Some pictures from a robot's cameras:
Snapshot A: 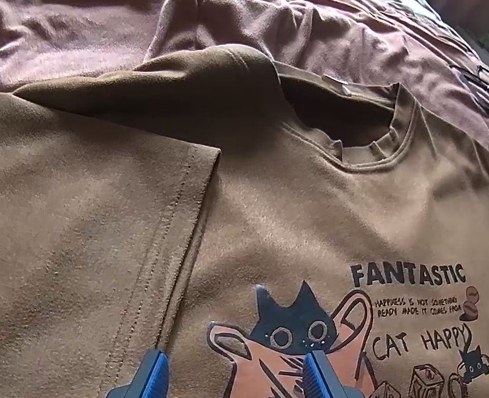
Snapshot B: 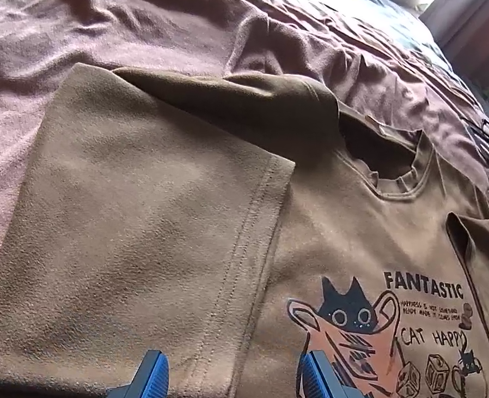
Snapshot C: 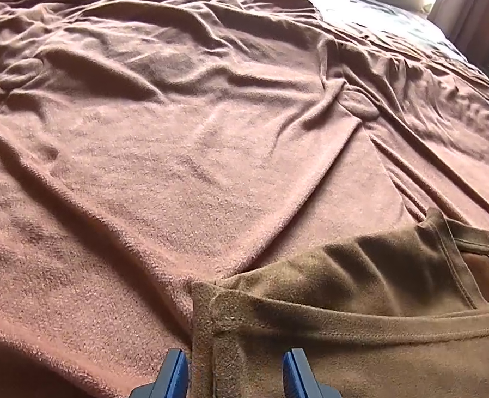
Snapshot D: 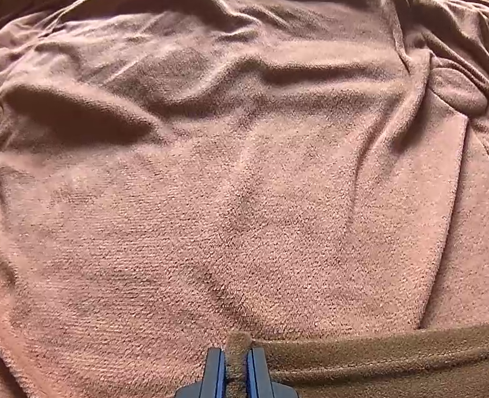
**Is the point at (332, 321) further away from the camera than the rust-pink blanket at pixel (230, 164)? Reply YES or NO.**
NO.

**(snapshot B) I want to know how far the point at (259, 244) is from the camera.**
0.196 metres.

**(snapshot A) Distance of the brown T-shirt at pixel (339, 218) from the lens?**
0.205 metres.

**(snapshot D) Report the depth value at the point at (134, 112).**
0.204 metres.

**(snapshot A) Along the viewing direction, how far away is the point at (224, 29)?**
0.268 metres.

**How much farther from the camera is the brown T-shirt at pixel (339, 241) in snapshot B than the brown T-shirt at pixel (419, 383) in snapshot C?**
0.089 metres.

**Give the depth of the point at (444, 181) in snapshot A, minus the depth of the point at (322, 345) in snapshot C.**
0.126 metres.

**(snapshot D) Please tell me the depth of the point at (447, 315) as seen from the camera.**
0.117 metres.

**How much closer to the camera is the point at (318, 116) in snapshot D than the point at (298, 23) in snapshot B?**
0.194 metres.

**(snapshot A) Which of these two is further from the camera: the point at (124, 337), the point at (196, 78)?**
The point at (196, 78).

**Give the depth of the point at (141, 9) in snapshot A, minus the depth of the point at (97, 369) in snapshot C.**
0.148 metres.

